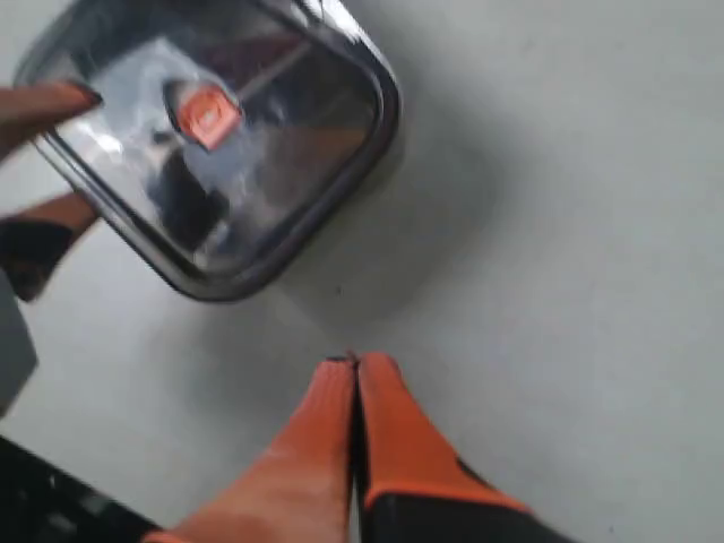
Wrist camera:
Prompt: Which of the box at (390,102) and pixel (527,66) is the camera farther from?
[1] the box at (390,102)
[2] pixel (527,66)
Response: [2]

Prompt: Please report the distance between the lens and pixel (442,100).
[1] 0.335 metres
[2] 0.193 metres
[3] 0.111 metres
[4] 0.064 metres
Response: [1]

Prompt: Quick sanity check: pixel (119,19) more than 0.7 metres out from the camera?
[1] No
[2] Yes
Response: [1]

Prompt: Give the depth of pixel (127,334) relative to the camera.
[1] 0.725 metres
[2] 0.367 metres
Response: [2]

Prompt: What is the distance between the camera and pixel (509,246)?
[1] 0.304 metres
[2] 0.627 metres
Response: [1]

